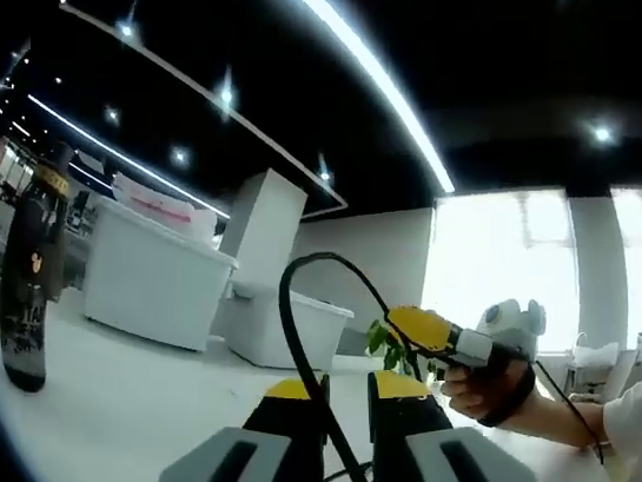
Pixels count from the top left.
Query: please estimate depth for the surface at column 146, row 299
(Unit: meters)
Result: ~0.468 m
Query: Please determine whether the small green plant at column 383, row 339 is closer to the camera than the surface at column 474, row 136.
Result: yes
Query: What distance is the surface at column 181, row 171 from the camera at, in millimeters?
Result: ~4112 mm
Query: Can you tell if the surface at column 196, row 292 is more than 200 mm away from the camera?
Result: yes
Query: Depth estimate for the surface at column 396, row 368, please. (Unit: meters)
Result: ~0.931 m
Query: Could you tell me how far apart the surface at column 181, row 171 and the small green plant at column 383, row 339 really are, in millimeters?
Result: ~4675 mm
